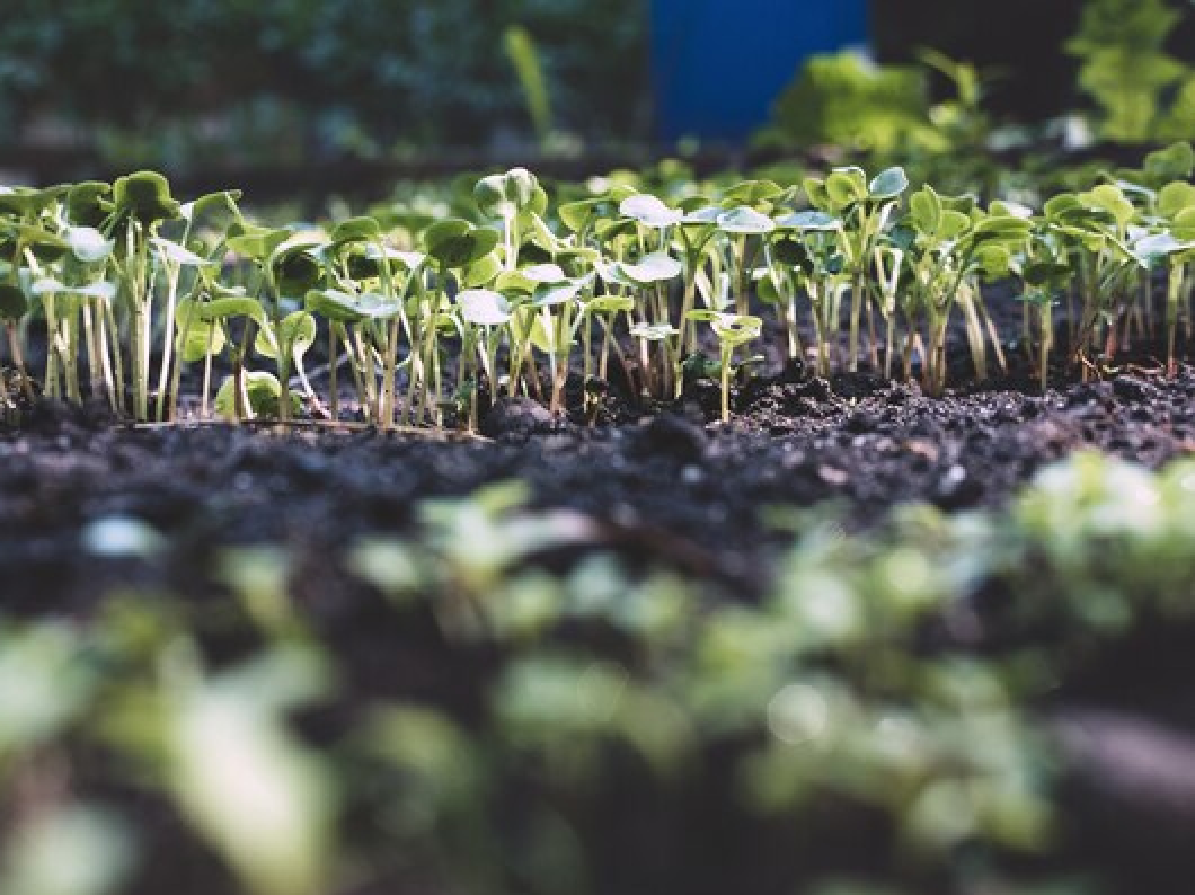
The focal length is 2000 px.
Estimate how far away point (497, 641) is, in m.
0.383
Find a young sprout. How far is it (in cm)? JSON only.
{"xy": [729, 343], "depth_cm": 57.3}
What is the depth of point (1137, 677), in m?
0.383
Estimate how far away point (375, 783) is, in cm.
34.7
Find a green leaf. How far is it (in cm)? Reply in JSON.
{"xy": [352, 305], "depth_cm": 53.1}
